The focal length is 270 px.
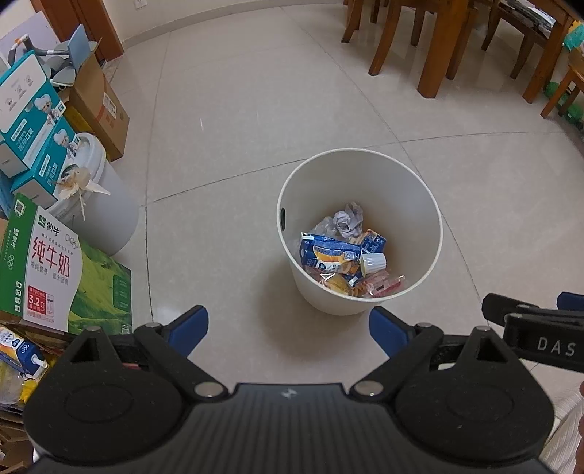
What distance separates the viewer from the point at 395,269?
460 mm

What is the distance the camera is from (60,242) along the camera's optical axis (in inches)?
13.92

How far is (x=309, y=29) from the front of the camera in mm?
1086

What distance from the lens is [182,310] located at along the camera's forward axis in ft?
1.857

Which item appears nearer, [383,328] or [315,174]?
[383,328]

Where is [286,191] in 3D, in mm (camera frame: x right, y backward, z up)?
(-10, -390, 76)

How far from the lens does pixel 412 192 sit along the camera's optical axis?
1.326 ft

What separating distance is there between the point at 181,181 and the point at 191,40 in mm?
1074

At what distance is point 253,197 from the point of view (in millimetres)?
672

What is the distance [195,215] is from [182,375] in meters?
0.645

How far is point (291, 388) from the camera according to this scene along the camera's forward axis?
0.060 metres

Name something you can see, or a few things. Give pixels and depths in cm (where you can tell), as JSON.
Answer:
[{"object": "white round bin", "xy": [398, 175], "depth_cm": 41.3}, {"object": "crumpled paper ball", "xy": [349, 220], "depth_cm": 52.4}, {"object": "small white cup", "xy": [373, 261], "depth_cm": 46.8}, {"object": "green milk carton box", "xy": [47, 277]}, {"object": "white lidded bucket", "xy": [102, 204], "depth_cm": 50.8}, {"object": "cardboard box", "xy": [99, 106], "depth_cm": 61.0}]

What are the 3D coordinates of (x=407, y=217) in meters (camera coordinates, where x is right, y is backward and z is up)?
(0.197, -0.435, 0.045)

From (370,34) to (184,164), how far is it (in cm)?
119.8

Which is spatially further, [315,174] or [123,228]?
[123,228]

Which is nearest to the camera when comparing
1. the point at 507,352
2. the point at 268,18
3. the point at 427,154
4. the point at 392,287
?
the point at 507,352

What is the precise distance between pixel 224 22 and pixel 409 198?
1.617 m

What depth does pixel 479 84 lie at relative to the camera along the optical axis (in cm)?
90.0
